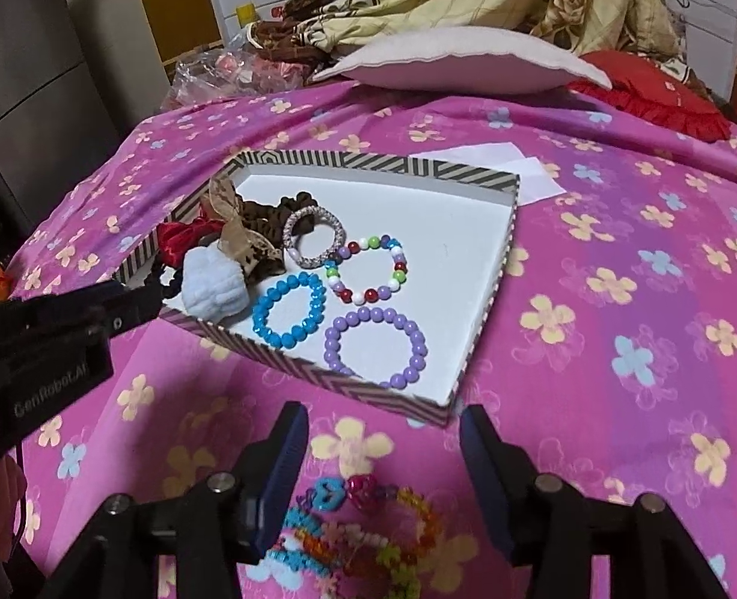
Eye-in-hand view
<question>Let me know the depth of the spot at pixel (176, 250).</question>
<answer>It's roughly 32.0 centimeters from the lens.</answer>
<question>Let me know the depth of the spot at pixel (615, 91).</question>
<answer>It's roughly 47.1 centimeters from the lens.</answer>
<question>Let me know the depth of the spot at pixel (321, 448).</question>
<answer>It's roughly 20.3 centimeters from the lens.</answer>
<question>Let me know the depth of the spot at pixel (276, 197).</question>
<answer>It's roughly 38.8 centimeters from the lens.</answer>
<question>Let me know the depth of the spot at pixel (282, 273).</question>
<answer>It's roughly 30.2 centimeters from the lens.</answer>
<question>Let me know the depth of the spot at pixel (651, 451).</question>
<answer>It's roughly 15.9 centimeters from the lens.</answer>
